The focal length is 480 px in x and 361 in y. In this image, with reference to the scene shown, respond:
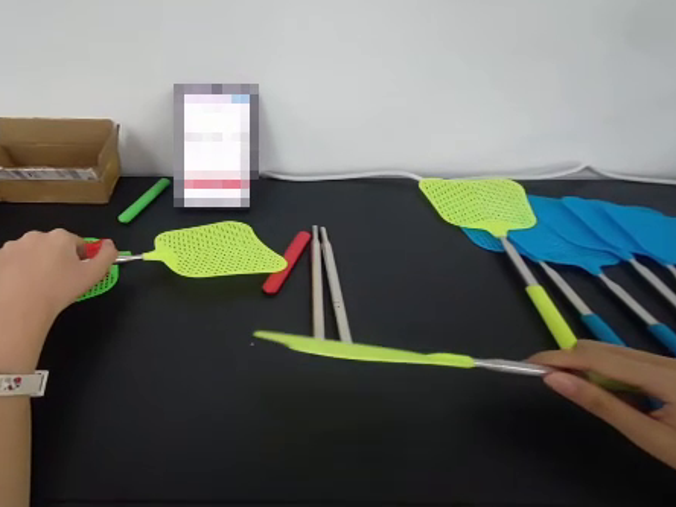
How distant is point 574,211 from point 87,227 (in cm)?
49.5

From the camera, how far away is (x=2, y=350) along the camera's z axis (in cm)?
26.3

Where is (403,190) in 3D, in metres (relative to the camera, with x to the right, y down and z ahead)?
(0.069, -0.095, 0.567)

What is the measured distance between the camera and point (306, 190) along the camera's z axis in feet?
1.79

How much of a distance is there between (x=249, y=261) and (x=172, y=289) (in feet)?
0.24

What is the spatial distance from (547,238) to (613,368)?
223 mm

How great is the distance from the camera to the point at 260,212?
50.2 centimetres

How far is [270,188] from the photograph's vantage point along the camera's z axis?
1.776ft

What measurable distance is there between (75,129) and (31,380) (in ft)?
1.13

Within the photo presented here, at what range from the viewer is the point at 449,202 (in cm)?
54.9

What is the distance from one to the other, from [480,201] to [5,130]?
521 millimetres

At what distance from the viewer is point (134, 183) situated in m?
0.51

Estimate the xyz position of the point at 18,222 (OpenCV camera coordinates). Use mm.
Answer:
(-315, -36, 426)

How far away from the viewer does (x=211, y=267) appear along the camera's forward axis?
39.4cm

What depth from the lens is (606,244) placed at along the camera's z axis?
52.8 cm

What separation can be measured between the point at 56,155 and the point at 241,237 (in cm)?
26.6

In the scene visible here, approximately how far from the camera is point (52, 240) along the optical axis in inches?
12.43

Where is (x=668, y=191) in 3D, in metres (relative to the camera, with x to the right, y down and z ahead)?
(0.393, -0.110, 0.702)
